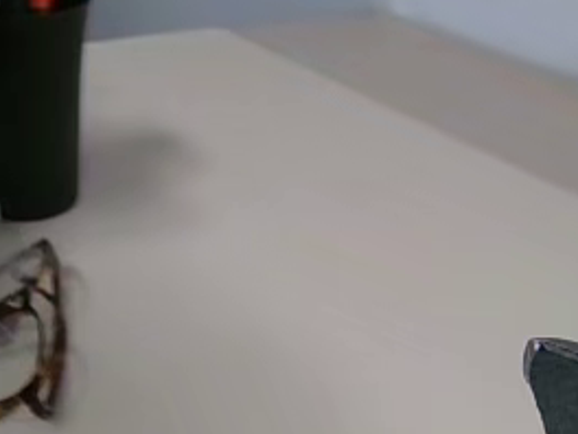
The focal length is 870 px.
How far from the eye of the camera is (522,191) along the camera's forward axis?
0.574 meters

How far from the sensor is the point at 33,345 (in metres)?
0.369

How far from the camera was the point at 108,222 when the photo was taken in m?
0.480

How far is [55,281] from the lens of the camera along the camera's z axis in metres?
0.413

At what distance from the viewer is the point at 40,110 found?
454 millimetres

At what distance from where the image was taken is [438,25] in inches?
35.91

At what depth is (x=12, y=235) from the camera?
0.457 meters

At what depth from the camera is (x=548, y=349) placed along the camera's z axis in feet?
0.327

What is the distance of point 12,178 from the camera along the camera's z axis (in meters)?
0.465
